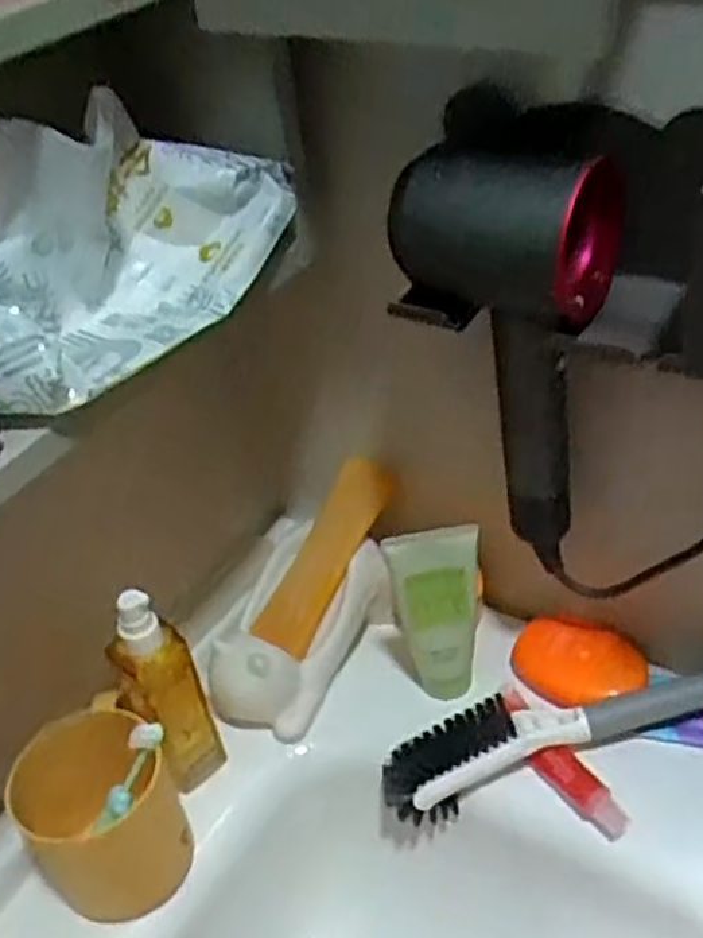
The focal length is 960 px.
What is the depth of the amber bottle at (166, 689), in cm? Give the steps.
Edge pixels: (124, 590), (193, 790)
Actual span: about 13.0 cm
Span in the image = sqrt((193 - 124)^2 + (790 - 590)^2) = 212 px
Depth = focal length * actual span / span in the image = 960 * 13.0 / 212 = 58.9 cm
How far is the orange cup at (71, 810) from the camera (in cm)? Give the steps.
Edge pixels: (48, 722), (152, 911)
Actual span: about 12.6 cm
Span in the image = sqrt((152 - 48)^2 + (911 - 722)^2) = 216 px
Depth = focal length * actual span / span in the image = 960 * 12.6 / 216 = 56.0 cm
